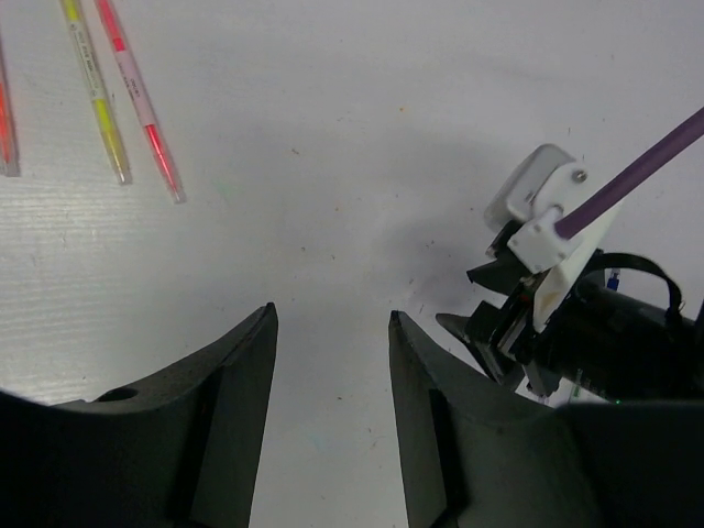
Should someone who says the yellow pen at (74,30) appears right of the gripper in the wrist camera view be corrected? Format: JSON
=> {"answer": "yes"}
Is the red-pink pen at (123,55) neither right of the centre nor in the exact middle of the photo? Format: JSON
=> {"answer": "yes"}
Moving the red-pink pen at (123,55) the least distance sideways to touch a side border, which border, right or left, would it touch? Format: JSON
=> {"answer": "left"}
